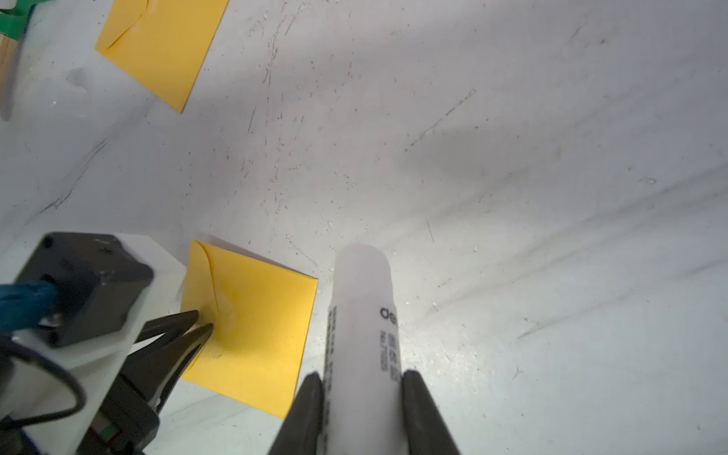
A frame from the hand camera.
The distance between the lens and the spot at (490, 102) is 18.3 centimeters.
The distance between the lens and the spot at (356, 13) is 19.9 centimeters.
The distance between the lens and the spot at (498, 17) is 17.8 centimeters.
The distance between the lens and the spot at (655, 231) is 16.6 centimeters.
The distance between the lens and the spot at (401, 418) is 7.8 centimeters.
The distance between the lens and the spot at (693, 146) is 15.9 centimeters.
